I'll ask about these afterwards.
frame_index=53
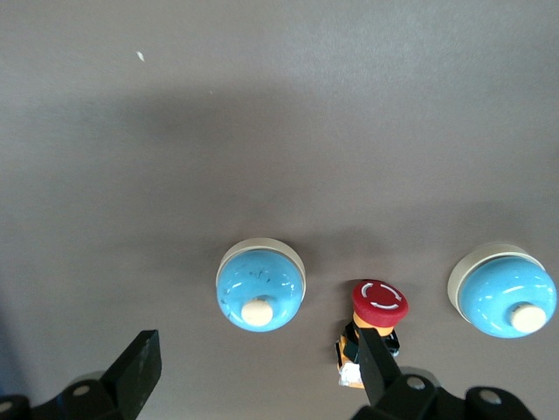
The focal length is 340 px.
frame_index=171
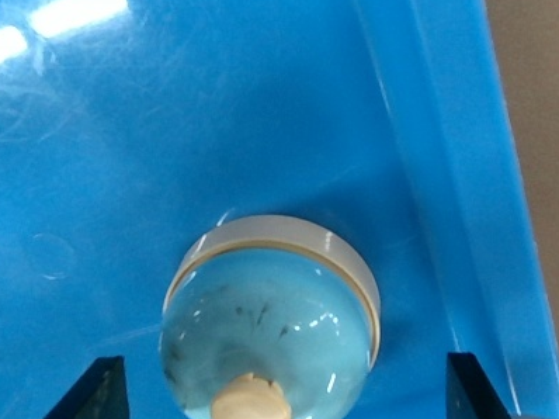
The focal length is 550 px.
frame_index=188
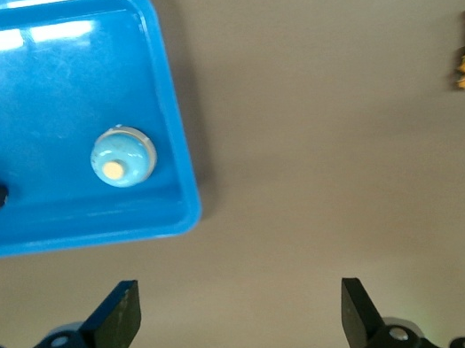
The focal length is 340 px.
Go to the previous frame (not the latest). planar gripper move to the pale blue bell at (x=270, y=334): 0 centimeters to the left, then 2 centimeters up
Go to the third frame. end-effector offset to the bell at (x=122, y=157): 13 centimeters to the left, then 4 centimeters up, then 19 centimeters forward
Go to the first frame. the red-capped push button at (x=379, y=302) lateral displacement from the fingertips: 8 centimeters to the right
